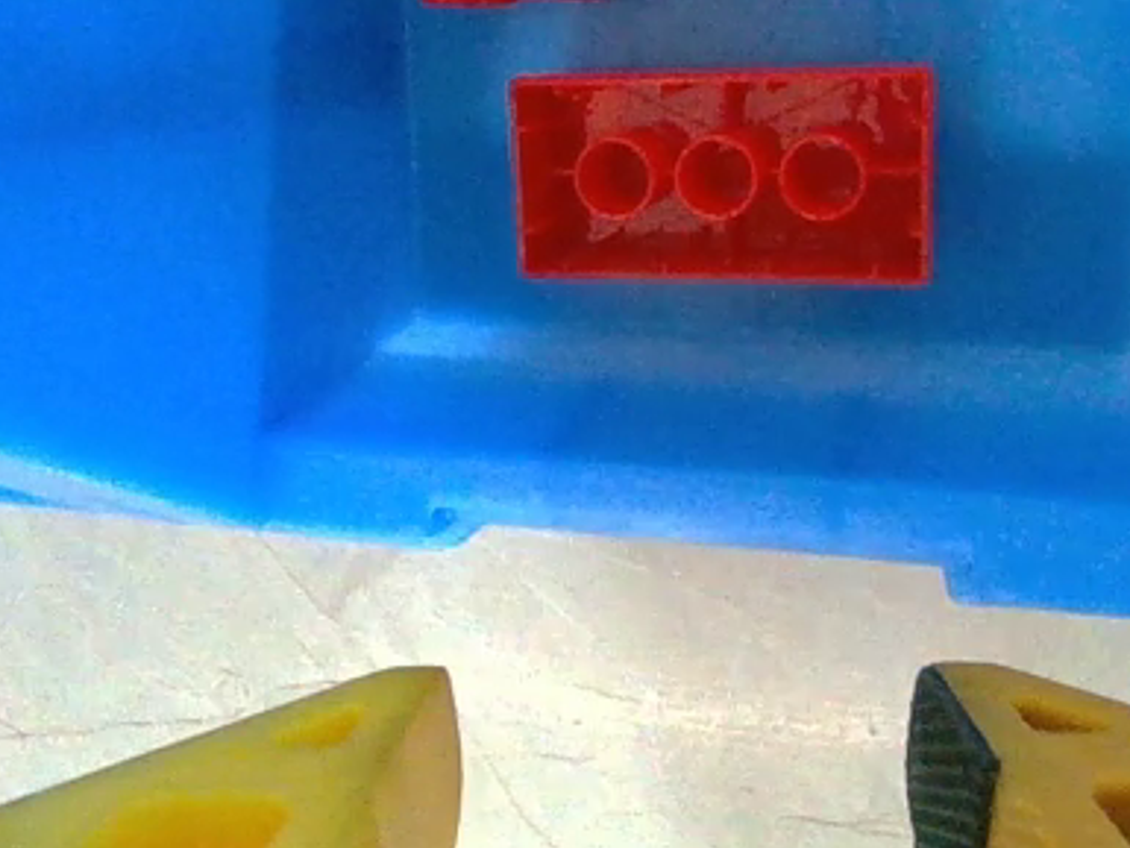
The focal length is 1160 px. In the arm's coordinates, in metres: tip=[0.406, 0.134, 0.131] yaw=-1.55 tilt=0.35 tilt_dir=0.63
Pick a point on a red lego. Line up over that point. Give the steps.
Red lego: at (744, 174)
Spot straight below the gripper: (780, 481)
Offset right in the image ≈ -0.009 m
Offset up in the image ≈ 0.038 m
Image right, in the arm's axes = (cos(yaw), sin(yaw)) = (cos(-1.55), sin(-1.55)) = (0.021, -1.000)
Image up, in the arm's axes = (-sin(yaw), cos(yaw)) = (1.000, 0.021)
Move = offset right · image right + offset up · image up = -0.009 · (0.021, -1.000) + 0.038 · (1.000, 0.021) = (0.038, 0.010) m
Goal = tip + move = (0.406, 0.134) + (0.038, 0.010) = (0.444, 0.144) m
Distance to move = √(0.038² + 0.010²) = 0.039 m
Lined up before moving (within 0.02 m)? 0.039 ≥ 0.02, so no
